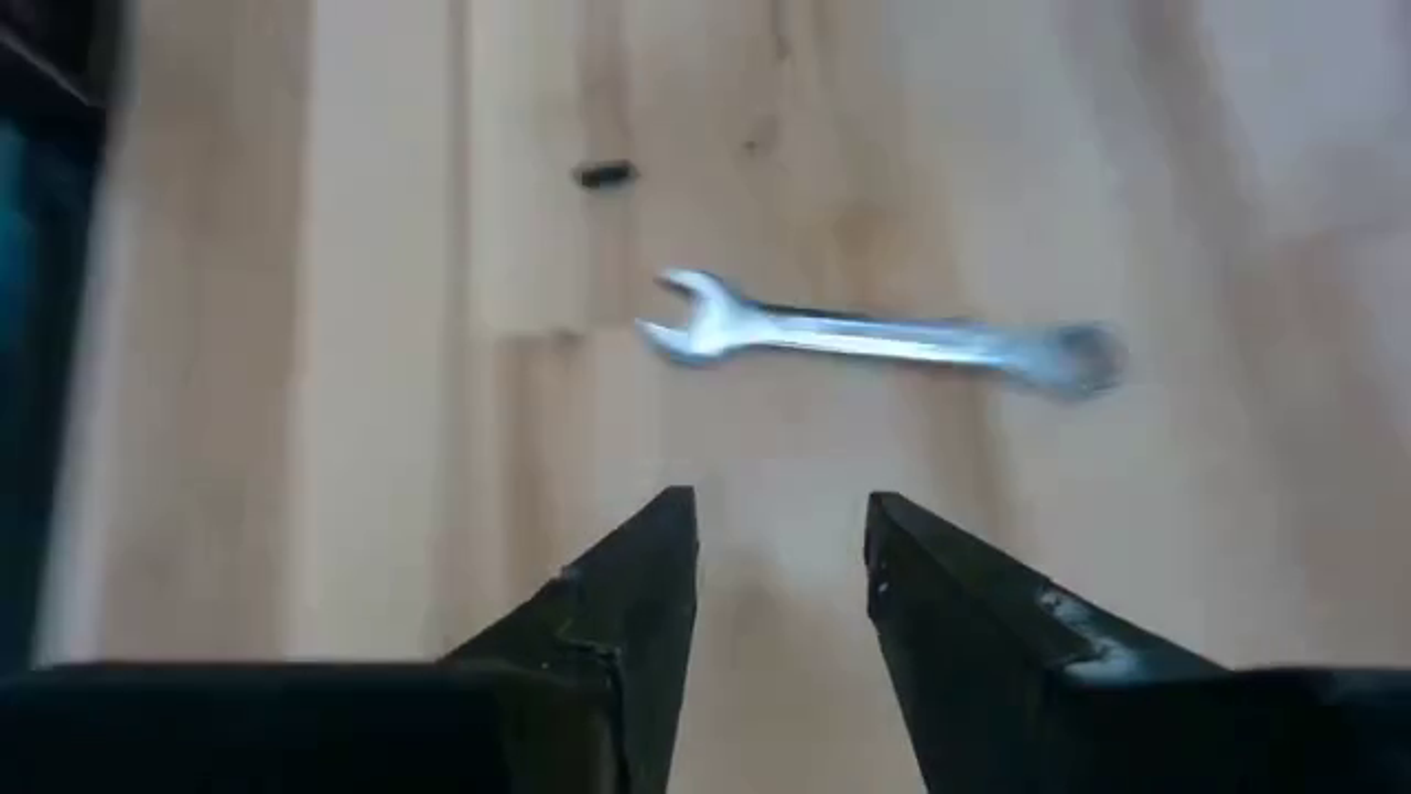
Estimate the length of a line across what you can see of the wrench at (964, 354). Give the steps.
Physical size ≈ 11.4 cm
Edge pixels: (692, 317), (1115, 375)
Size in pixels = √((1115 − 692)² + (375 − 317)²) = 427 px
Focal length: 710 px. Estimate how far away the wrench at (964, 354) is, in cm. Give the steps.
Depth = focal length × physical size ÷ size in pixels = 710 × 11.4 ÷ 427 = 19.0 cm
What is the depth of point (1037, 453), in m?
0.183
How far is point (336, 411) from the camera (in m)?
0.173
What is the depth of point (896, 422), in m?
0.182
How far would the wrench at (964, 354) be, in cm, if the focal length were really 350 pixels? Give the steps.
Depth = focal length × physical size ÷ size in pixels = 350 × 11.4 ÷ 427 = 9.3 cm
